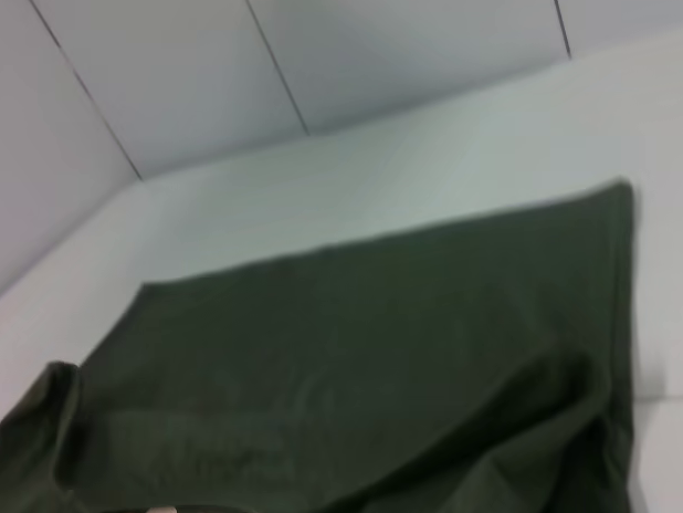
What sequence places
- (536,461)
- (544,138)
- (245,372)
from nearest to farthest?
(536,461) < (245,372) < (544,138)

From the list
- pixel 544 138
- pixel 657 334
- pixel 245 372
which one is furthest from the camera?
pixel 544 138

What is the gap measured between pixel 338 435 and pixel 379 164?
0.447m

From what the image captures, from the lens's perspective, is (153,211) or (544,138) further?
(153,211)

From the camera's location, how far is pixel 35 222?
3.518ft

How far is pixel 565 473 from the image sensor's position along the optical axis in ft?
1.084

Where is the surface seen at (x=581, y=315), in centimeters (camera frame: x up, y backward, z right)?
(-3.8, -43.2, 15.5)

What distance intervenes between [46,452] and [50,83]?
73.5 cm

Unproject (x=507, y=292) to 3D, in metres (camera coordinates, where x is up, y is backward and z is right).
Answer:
(-0.026, -0.485, 0.120)

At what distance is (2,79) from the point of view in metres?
1.036

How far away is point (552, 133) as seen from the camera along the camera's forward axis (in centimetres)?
68.6

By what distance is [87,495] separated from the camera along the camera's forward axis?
1.631 ft

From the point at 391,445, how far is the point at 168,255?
52.2 cm

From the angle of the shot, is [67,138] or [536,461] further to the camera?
[67,138]

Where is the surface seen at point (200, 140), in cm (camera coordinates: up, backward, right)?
(19.3, -112.3, -23.5)

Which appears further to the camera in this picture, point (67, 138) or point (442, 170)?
point (67, 138)

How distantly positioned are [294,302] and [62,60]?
760 mm

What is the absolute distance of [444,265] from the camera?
55.3 cm

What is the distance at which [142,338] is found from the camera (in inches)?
26.82

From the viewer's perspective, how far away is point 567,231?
0.519m

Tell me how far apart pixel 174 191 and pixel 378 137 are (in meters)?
0.376

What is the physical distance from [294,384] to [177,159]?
2.492ft

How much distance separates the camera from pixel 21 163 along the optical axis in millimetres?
1056
